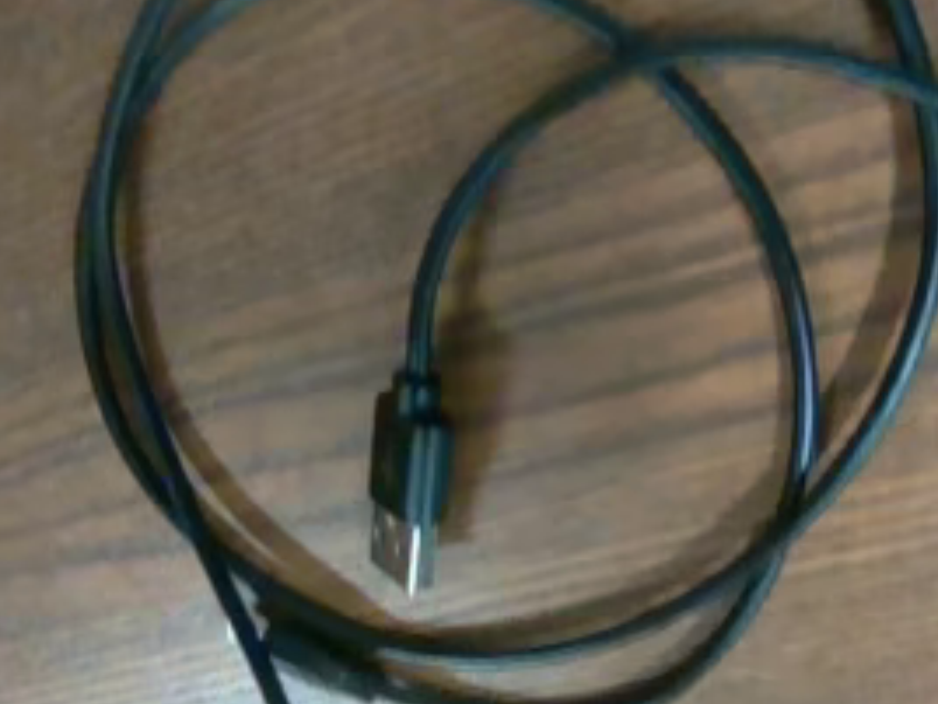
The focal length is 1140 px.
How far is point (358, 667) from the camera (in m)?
0.194
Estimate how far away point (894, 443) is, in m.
0.160
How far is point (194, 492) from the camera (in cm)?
19.5
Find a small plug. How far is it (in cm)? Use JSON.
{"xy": [411, 457], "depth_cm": 17.0}
